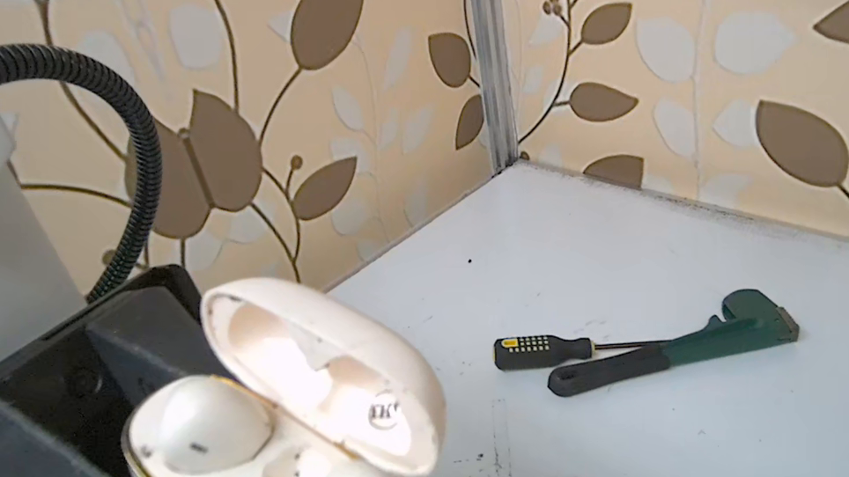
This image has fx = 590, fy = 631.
Prompt: Can I get the width of the earbud @ (213, 423)? A rough figure will do.
Response: Around 19mm

Prompt: Which one's further back, the earbud @ (213, 423) or the screwdriver @ (530, 350)?
Response: The screwdriver

